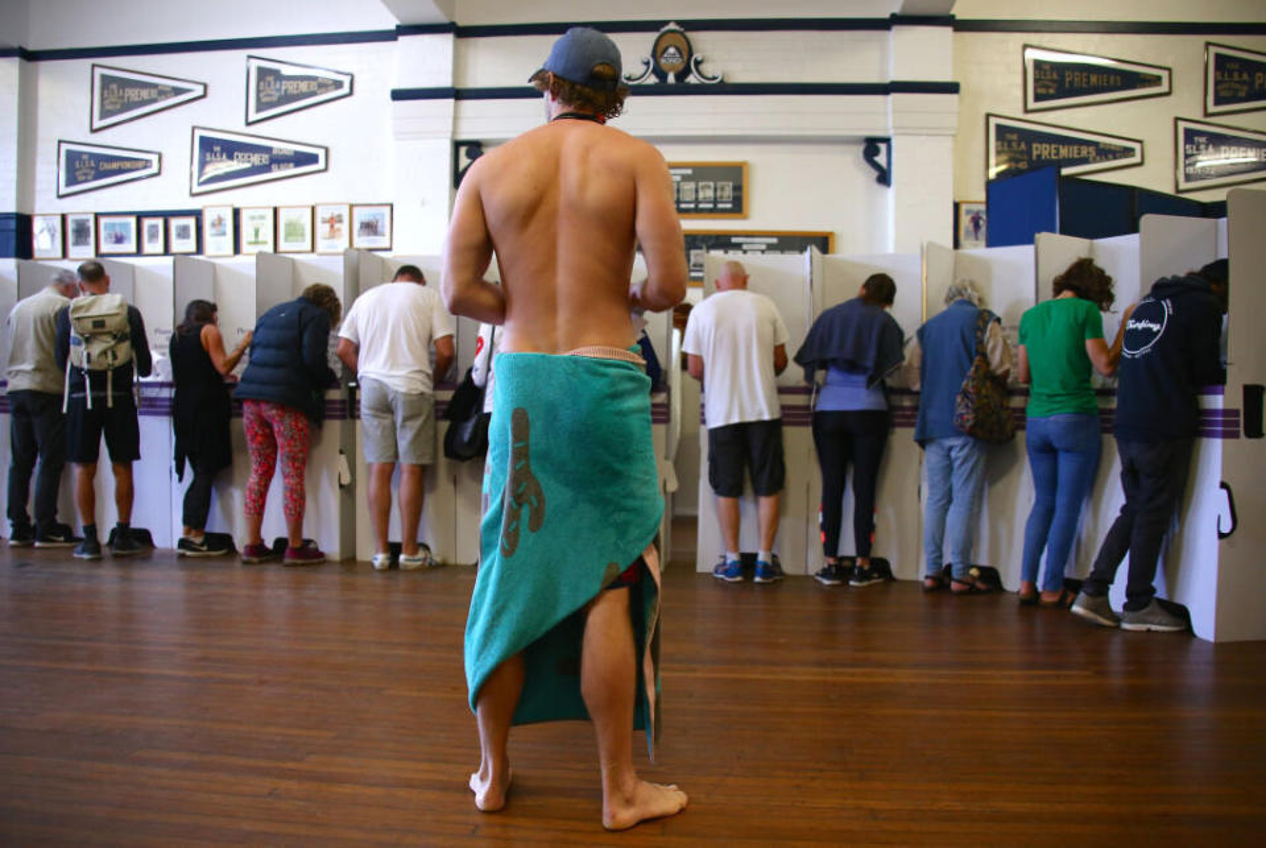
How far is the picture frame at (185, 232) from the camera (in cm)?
806.2
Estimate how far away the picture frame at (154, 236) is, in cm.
808.6
